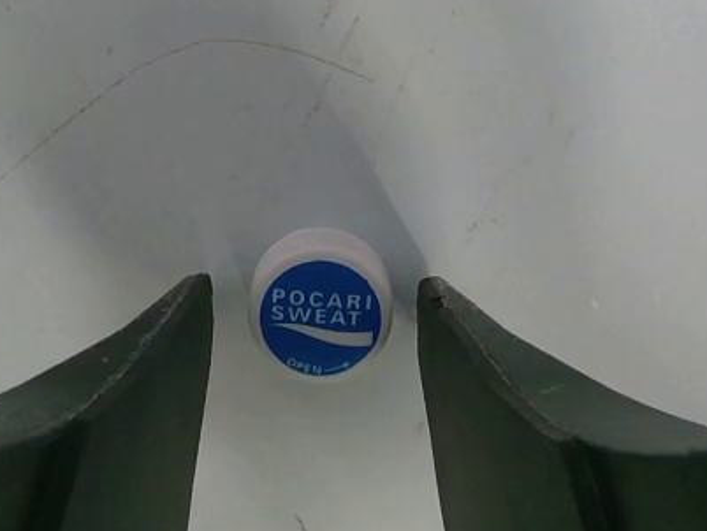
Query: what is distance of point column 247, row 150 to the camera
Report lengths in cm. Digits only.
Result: 14.1
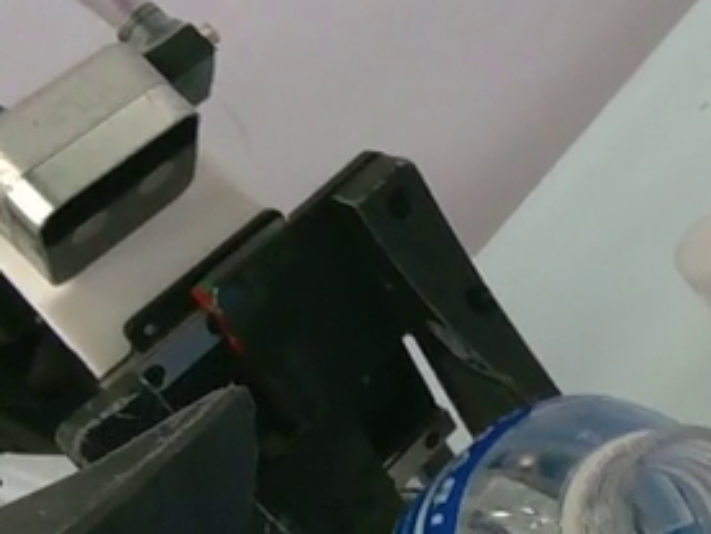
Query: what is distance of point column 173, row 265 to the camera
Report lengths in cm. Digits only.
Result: 25.1
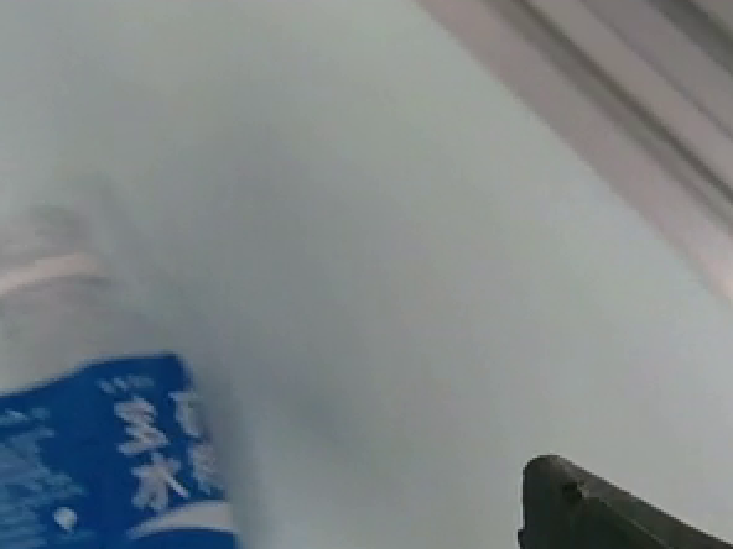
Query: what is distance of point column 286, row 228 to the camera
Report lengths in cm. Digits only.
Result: 27.1
